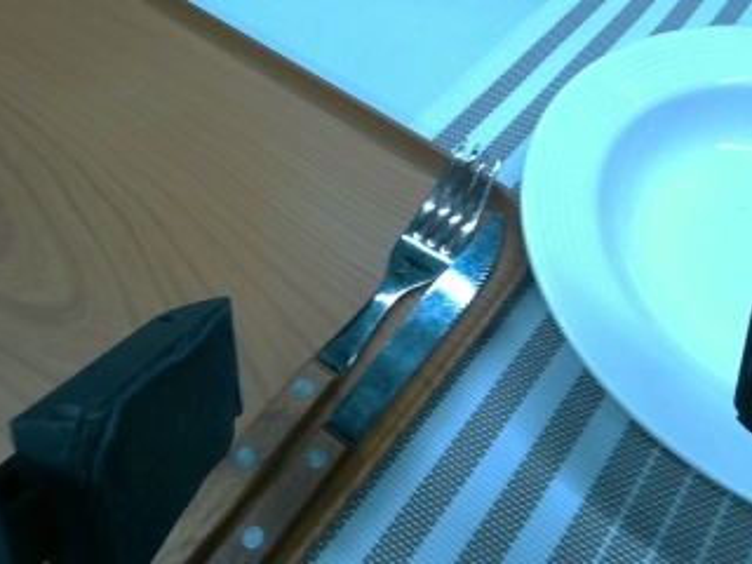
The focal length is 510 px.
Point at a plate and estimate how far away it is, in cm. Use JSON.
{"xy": [729, 186], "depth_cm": 21.7}
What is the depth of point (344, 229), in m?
0.211
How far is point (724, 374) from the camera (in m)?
0.173
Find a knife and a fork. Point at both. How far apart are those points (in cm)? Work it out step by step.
Knife: at (266, 520), depth ≈ 15.0 cm
Fork: at (435, 236), depth ≈ 20.6 cm
Gap across the image ≈ 10.2 cm
Depth gap = 20.6 − 15.0 = 5.6 cm
Distance = √(gap across the image² + depth gap²) = √(10.2² + 5.6²) = 11.6 cm
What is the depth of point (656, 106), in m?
0.214
